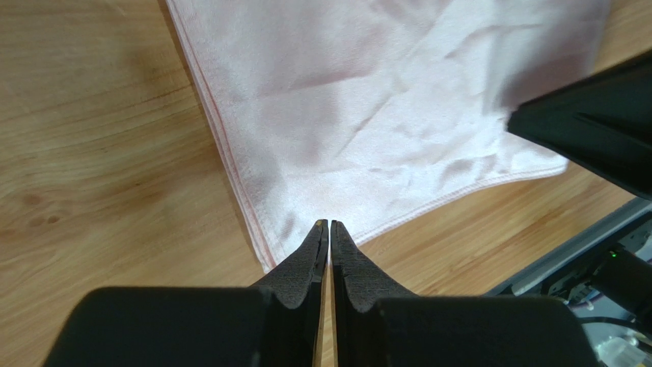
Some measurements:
What is the fingertip distance to the cloth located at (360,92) (m)?
0.073
